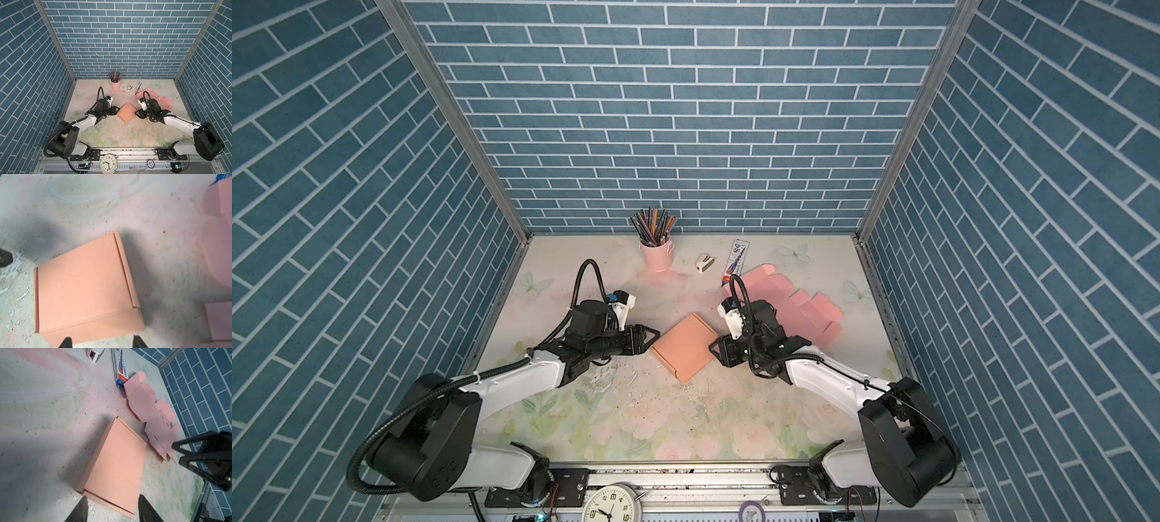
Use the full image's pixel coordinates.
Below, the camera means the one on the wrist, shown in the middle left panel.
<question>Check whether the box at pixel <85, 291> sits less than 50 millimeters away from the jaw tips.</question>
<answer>no</answer>
